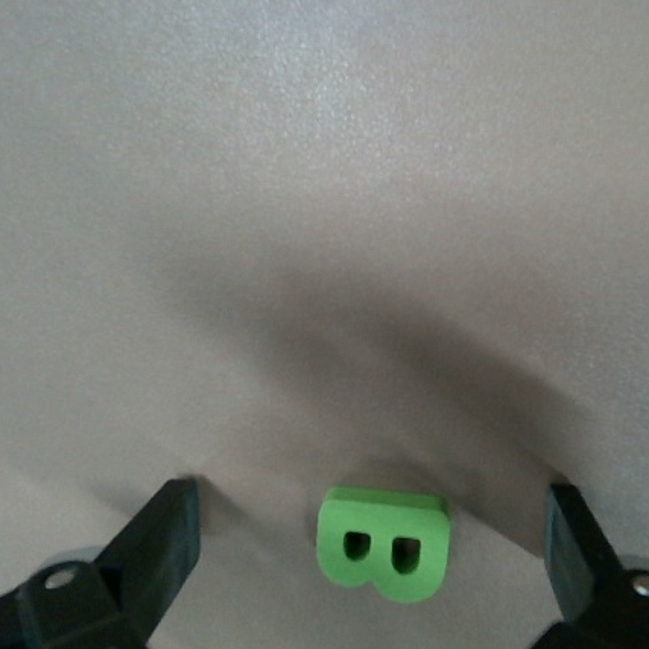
Any idea how wide the small green b-like letter is?
3.1 centimetres

